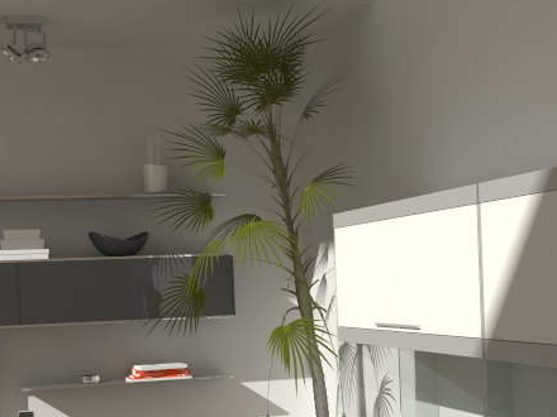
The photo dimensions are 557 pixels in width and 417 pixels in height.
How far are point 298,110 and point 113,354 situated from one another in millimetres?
1581

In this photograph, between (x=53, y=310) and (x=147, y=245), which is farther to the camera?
(x=147, y=245)

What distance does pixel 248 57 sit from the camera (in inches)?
180

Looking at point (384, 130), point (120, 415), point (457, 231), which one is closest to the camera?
point (457, 231)

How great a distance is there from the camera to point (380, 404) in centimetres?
420

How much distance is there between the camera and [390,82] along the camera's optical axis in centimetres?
470

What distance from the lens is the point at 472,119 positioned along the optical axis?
13.0ft

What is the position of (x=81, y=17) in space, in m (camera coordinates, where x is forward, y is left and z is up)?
(4.98, 0.86, 0.83)

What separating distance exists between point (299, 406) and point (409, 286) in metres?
2.43

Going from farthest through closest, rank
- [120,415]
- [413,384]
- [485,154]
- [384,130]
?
1. [120,415]
2. [384,130]
3. [485,154]
4. [413,384]

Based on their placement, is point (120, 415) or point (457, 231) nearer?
point (457, 231)

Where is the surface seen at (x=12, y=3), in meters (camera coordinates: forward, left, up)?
(4.70, 1.09, 0.84)

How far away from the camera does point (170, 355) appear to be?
5620 mm

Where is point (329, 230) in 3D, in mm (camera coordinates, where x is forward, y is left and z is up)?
(5489, -250, -110)

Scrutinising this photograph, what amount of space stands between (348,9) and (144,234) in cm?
148

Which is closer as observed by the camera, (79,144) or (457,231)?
(457,231)

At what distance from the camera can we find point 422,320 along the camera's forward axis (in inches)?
134

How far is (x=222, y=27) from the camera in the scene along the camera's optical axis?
5283 mm

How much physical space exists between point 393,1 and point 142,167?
5.39ft

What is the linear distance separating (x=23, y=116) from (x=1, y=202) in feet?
1.42

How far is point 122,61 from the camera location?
5667 mm

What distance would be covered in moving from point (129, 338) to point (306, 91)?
1542 millimetres

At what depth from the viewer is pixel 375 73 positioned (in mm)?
4867
